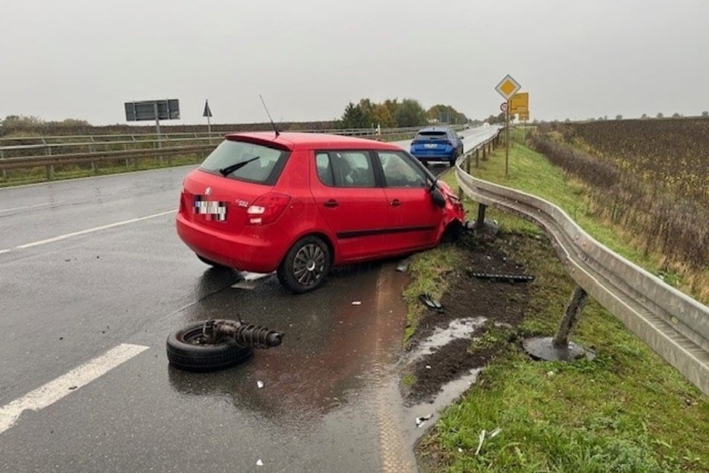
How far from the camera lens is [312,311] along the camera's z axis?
5477 mm

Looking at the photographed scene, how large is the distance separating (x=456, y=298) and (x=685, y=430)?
2616mm

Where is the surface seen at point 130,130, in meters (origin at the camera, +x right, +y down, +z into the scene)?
(-16.25, -7.66, 40.25)

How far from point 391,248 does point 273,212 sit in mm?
1957

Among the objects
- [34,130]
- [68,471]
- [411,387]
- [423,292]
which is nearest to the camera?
[68,471]

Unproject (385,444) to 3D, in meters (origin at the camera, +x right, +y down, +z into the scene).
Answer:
(0.18, 1.24, 3.32)

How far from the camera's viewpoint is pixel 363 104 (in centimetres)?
7581

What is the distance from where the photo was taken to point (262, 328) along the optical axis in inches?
164

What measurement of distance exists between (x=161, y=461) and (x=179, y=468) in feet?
0.41

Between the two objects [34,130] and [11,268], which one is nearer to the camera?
[11,268]

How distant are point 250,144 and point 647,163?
27.9 m

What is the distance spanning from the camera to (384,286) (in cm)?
635

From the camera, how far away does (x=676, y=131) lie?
4744cm

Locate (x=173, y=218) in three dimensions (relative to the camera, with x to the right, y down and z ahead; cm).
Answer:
(-334, -32, 1021)

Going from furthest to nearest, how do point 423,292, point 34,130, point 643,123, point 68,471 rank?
point 643,123 → point 34,130 → point 423,292 → point 68,471

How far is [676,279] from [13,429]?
9579 millimetres

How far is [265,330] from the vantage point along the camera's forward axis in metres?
4.13

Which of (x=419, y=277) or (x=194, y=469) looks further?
(x=419, y=277)

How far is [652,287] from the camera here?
323 centimetres

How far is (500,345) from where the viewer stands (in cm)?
470

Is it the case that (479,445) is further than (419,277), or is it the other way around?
(419,277)

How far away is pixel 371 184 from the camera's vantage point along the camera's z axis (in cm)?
672

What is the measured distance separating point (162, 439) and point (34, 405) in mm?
1016
